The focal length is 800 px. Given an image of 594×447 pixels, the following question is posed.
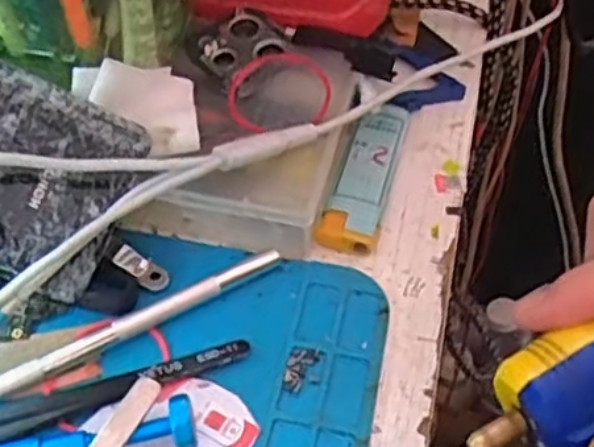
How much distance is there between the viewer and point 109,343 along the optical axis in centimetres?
28.4

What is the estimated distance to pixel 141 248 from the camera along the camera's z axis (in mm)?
305

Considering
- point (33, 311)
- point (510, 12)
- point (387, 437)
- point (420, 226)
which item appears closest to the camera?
point (387, 437)

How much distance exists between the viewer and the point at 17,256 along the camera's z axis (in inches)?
11.19

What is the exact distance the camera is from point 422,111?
0.36 meters

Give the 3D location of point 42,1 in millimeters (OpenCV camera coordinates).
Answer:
(-92, -80, 284)

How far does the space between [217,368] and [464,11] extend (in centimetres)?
23.0

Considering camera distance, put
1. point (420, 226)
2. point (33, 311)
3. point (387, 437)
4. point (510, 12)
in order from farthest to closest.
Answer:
point (510, 12) → point (420, 226) → point (33, 311) → point (387, 437)

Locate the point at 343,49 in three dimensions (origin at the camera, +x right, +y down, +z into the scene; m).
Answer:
(0.020, -0.076, 0.347)

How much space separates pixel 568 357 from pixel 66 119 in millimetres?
189

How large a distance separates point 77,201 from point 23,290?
37 millimetres

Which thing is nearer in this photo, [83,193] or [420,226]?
[83,193]

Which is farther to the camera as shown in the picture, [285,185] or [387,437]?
[285,185]

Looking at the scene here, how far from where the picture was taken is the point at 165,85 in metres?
0.32

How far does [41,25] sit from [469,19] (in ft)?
0.71

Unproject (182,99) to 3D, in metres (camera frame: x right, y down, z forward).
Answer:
(-0.047, -0.051, 0.323)

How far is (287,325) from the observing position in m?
0.29

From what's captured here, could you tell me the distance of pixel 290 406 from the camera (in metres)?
0.27

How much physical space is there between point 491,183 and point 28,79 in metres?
0.44

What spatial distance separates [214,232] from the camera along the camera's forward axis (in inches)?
12.46

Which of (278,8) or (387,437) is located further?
(278,8)

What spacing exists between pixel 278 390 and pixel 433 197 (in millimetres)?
109

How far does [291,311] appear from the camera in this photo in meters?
0.29
